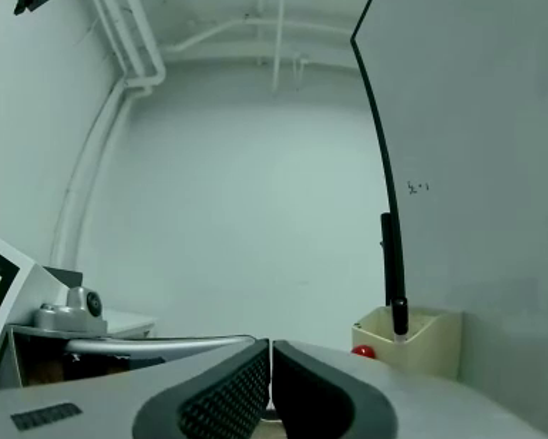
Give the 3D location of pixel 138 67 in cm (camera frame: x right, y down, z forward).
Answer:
(-129.3, -148.3, 164.9)

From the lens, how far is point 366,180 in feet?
6.320

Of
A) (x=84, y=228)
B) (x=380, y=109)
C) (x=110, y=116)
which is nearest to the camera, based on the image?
(x=380, y=109)

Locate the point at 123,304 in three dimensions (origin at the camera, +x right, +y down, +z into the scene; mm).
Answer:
(-1244, 689, 1483)

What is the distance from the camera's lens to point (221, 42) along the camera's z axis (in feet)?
6.150

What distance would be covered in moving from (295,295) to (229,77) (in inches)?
92.78

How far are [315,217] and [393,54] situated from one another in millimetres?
1468

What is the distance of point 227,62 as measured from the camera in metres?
2.193

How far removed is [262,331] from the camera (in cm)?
152.9

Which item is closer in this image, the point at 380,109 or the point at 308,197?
the point at 380,109

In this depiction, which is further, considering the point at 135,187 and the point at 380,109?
the point at 135,187

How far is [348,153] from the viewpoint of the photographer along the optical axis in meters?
2.004

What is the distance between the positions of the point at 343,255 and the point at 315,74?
2092 mm

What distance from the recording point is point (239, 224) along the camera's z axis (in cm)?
174.1

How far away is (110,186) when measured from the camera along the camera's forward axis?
173.2 cm

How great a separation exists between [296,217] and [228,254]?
0.636 metres

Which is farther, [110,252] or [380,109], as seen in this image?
[110,252]

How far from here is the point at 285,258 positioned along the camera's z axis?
169.1 centimetres

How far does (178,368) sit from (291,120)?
226.7 cm

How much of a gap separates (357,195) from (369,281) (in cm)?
75.4

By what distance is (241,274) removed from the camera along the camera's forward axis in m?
1.635

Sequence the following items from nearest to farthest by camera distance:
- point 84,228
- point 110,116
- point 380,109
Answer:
point 380,109 < point 84,228 < point 110,116

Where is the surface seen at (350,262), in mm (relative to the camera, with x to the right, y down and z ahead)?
(634, 355, 1704)
